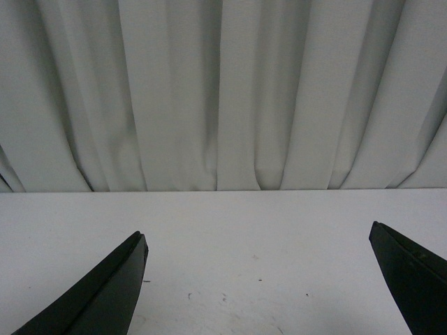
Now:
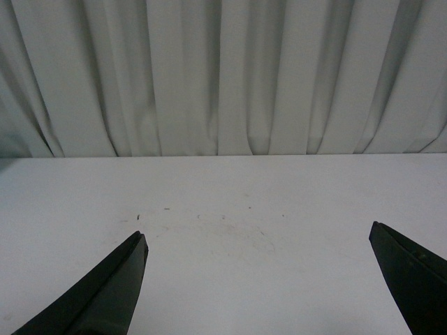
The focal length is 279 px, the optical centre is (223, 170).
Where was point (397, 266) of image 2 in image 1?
on the gripper
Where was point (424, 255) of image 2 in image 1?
on the gripper
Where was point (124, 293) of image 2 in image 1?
on the gripper
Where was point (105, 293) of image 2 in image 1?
on the gripper
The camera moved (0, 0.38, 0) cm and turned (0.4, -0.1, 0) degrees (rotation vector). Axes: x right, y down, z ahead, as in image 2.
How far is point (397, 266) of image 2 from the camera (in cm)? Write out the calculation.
Match in image 1: it moves with the camera, so can't triangulate
Depth by eye: about 8.5 cm
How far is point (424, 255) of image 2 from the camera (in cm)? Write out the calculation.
Match in image 1: it moves with the camera, so can't triangulate
Depth by eye: about 7.9 cm
